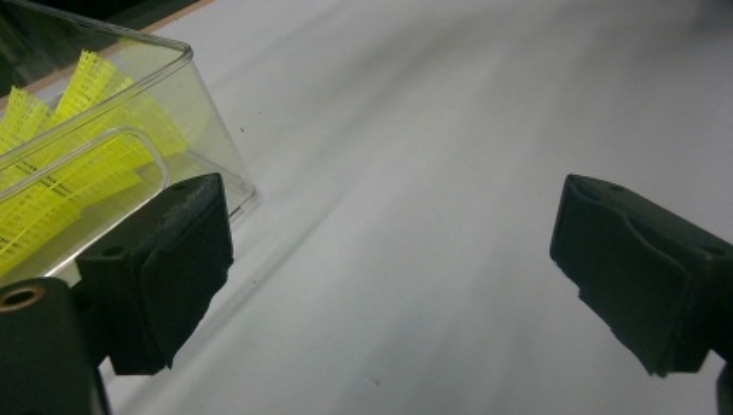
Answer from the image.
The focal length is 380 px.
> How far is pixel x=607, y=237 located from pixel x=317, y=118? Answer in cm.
about 19.3 centimeters
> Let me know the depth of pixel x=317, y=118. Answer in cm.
about 23.9 centimeters
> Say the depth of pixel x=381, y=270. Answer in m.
about 0.155 meters
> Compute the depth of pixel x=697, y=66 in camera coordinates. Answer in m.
about 0.216 meters
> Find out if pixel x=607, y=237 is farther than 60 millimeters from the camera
yes
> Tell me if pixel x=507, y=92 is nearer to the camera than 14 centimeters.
no
